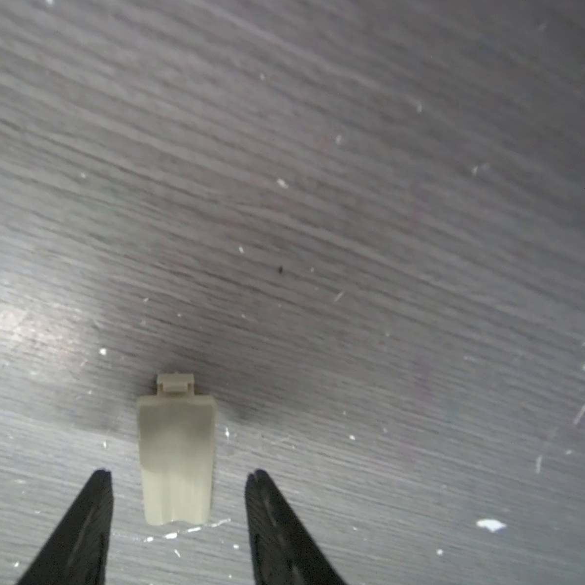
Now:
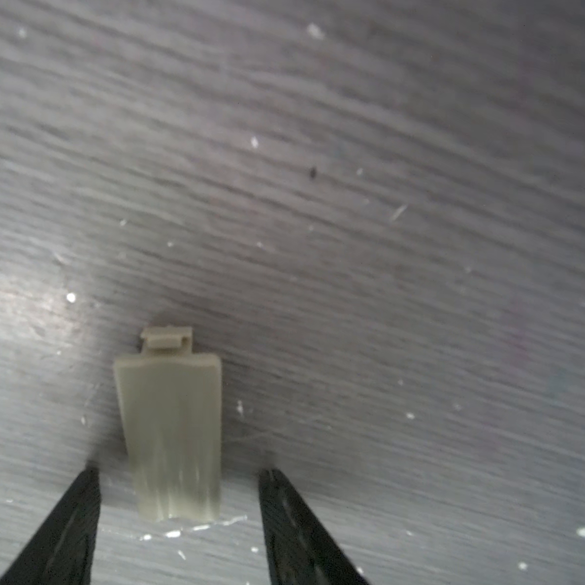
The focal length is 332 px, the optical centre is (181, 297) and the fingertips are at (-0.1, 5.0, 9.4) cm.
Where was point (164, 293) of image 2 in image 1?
[173, 349]
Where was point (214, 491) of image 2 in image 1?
[206, 499]
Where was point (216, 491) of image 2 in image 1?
[208, 499]
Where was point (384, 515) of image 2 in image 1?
[335, 514]
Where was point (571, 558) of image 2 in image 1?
[474, 544]
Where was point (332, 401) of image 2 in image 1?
[295, 427]
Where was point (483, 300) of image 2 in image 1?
[398, 355]
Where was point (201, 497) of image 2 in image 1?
[195, 504]
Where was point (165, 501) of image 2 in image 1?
[167, 508]
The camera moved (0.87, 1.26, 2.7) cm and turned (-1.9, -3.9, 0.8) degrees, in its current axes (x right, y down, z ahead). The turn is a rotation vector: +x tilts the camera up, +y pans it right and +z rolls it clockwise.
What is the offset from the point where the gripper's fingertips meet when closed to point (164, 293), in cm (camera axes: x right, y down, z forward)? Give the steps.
In image 1: (173, 349)
Lens distortion: small, but non-square pixels can throw off triangulation
Estimated depth ≈ 7.6 cm
Right of the camera = (x − centre x) × depth / focal length = (164 − 181) × 7.6 / 332 = -0.4 cm
Down from the camera = (y − centre y) × depth / focal length = (293 − 297) × 7.6 / 332 = -0.1 cm
From the fingertips = (right, down, depth) − fingertips = (-0.4, -0.1, 7.6) − (-0.1, 5.0, 9.4) = (-0.3, -5.1, -1.8) cm
If I closed now, would that point be between the fingertips? no
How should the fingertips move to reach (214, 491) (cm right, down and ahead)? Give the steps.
In image 1: (206, 499)
Lens distortion: small
With the camera's turn undone = (206, 499) rotated by (1.9, 3.9, -0.8) degrees = (231, 485)
Parallax in x = 231 − 214 = 17 px
Pixels from centre = 231 − 181 = 50 px
Depth = (focal length × move right − pixels from centre × move ahead) / parallax = (332 × 0.87 − 50 × 2.7) / 17 = (288.84 − 135) / 17 = 153.84 / 17 = 9.0 cm
Right of the camera ≈ 0.9 cm
Down from the camera ≈ 5.0 cm
From the fingertips = (right, down, depth) − fingertips = (0.9, 5.0, 9.0) − (-0.1, 5.0, 9.4) = (1.0, 0.0, -0.4) cm
If I closed now, would that point be between the fingertips? yes
